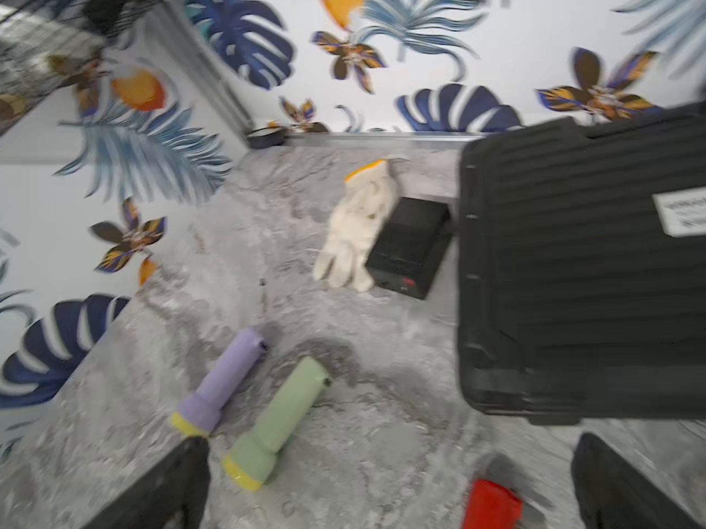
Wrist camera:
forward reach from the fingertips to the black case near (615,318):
15 centimetres
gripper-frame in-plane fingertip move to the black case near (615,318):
right: 16 centimetres and down: 7 centimetres
